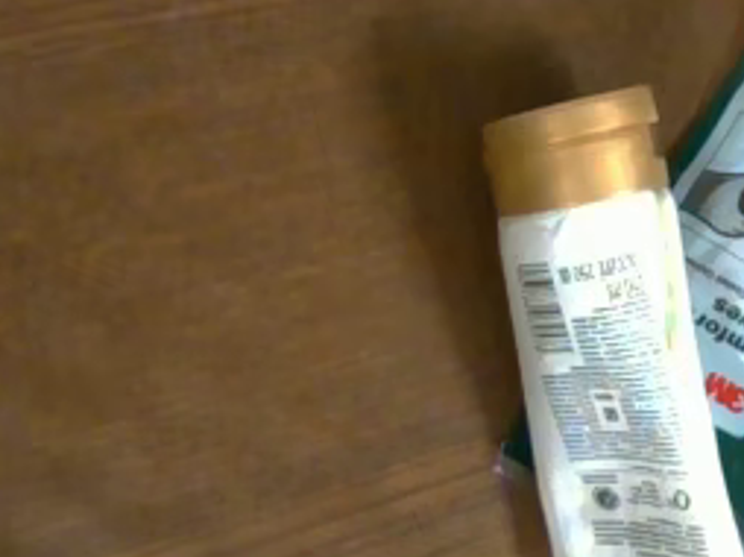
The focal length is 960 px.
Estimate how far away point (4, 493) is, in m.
0.272
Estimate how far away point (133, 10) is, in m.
0.265
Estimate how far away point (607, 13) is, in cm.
28.7
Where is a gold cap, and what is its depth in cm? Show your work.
Pixel: (569, 150)
Edges: (487, 169), (651, 137)
Apparent span = sqrt((651 - 487)**2 + (169 - 137)**2) = 167 px
Physical span ~ 4.3 cm
Depth = focal length * physical span / apparent span = 960 * 4.3 / 167 = 24.7 cm
